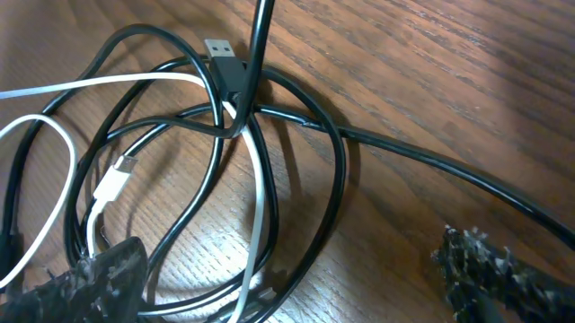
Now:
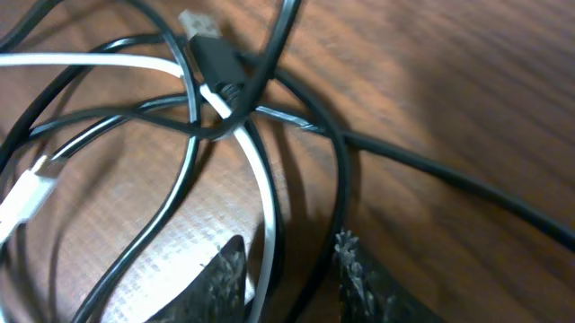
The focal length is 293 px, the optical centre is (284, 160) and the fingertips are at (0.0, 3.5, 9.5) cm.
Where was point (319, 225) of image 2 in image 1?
[318, 204]
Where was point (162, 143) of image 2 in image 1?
[198, 142]
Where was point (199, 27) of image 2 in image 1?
[219, 49]
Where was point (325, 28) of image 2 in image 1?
[322, 38]
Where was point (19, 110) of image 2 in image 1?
[99, 122]
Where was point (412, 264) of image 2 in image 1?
[397, 233]
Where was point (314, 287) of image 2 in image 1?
[315, 253]
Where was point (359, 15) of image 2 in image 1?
[350, 25]
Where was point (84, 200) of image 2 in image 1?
[146, 188]
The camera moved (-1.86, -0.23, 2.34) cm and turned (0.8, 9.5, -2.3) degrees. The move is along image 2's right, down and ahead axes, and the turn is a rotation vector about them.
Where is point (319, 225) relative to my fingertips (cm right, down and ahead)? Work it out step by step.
Same point in image 1: (318, 204)
Lens distortion: small
Corrected for the turn = (318, 204) rotated by (-0.8, -9.5, 2.3) degrees = (267, 208)
Disparity in x = 267 − 319 = -52 px
Pixels from centre = 267 − 284 = -17 px
Depth = (focal length × move right − pixels from centre × move ahead) ÷ disparity = (293 × (-1.86) − (-17) × 2.34) ÷ (-52) = (-544.98 − (-39.78)) ÷ (-52) = -505.2 ÷ (-52) = 9.7 cm
Right of the camera = (x − centre x) × depth ÷ focal length = (319 − 284) × 9.7 ÷ 293 = 1.2 cm
Down from the camera = (y − centre y) × depth ÷ focal length = (225 − 160) × 9.7 ÷ 293 = 2.2 cm
Offset = (right, down, depth) − fingertips = (1.2, 2.2, 9.7) − (0.0, 3.5, 9.5) = (1.2, -1.3, 0.2) cm
Between the fingers? maybe
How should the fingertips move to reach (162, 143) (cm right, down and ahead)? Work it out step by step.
Same point in image 1: (198, 142)
Lens distortion: small
Corrected for the turn = (198, 142) rotated by (-0.8, -9.5, 2.3) degrees = (143, 140)
Disparity in x = 143 − 162 = -19 px
Pixels from centre = 143 − 284 = -141 px
Depth = (focal length × move right − pixels from centre × move ahead) ÷ disparity = (293 × (-1.86) − (-141) × 2.34) ÷ (-19) = (-544.98 − (-329.94)) ÷ (-19) = -215.04 ÷ (-19) = 11.3 cm
Right of the camera = (x − centre x) × depth ÷ focal length = (162 − 284) × 11.3 ÷ 293 = -4.7 cm
Down from the camera = (y − centre y) × depth ÷ focal length = (143 − 160) × 11.3 ÷ 293 = -0.7 cm
Offset = (right, down, depth) − fingertips = (-4.7, -0.7, 11.3) − (0.0, 3.5, 9.5) = (-4.7, -4.2, 1.8) cm
Between the fingers? no
